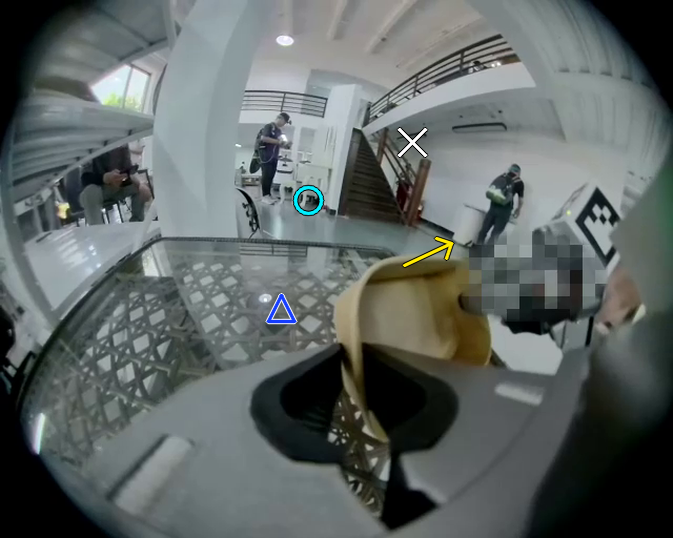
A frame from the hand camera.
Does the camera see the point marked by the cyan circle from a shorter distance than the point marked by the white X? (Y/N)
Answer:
Y
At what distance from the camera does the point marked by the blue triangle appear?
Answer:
About 0.7 feet
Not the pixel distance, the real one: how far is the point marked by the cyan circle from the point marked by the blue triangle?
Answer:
About 10.6 feet
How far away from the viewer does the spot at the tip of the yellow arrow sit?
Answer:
About 8.3 feet
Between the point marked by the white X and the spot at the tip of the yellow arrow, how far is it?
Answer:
About 12.6 feet
